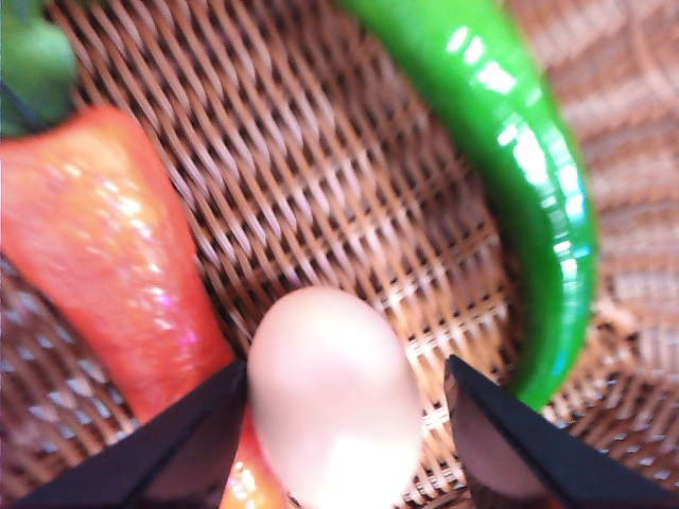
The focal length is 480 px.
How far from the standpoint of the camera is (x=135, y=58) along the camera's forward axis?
0.13 meters

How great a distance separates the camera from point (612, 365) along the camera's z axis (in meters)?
0.16

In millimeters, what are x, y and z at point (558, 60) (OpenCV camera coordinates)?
(51, -48, 121)

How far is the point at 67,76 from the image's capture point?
0.11 m

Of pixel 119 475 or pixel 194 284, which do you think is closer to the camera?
pixel 119 475

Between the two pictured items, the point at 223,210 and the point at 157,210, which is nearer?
the point at 157,210

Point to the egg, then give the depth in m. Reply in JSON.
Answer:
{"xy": [334, 398], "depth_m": 0.109}

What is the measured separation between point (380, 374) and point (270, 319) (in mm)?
31

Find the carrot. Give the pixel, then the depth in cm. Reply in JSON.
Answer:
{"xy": [101, 256], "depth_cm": 11.1}

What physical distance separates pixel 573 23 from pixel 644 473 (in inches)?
5.07

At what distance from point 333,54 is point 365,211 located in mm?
46

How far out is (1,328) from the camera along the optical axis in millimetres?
117

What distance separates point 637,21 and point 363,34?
0.07 m

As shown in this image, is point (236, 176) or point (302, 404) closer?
point (302, 404)

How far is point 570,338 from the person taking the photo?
135 mm

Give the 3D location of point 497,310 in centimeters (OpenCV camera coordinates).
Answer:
(4.6, 1.8, 15.3)

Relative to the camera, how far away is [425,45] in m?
0.11

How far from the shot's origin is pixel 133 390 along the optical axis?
0.12 metres

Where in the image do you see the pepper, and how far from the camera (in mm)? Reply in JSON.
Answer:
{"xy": [520, 159], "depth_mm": 119}

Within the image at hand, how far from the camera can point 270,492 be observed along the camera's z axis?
0.13m
